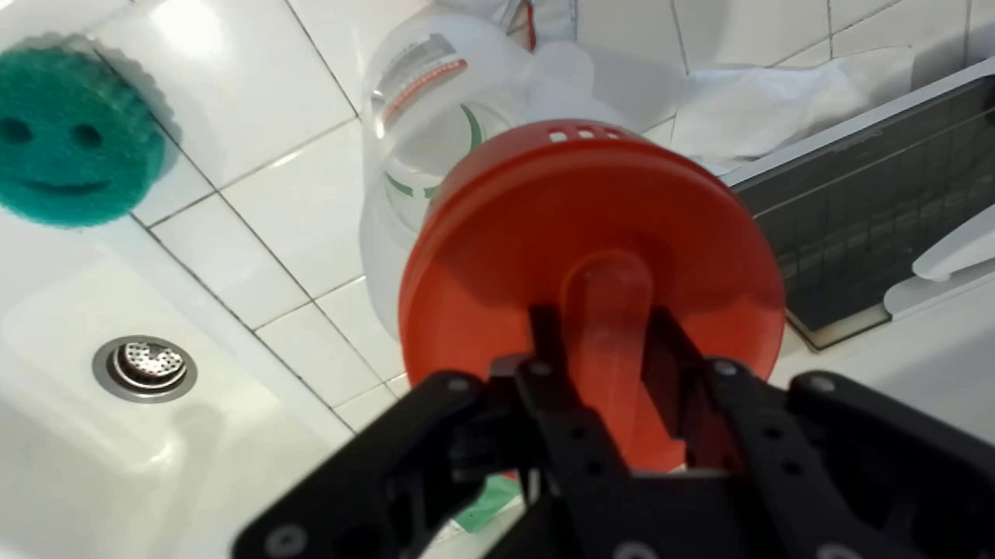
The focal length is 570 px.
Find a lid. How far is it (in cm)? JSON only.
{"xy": [581, 223], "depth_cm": 15.3}
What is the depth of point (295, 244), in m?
0.43
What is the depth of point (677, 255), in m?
0.16
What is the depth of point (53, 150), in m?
0.32
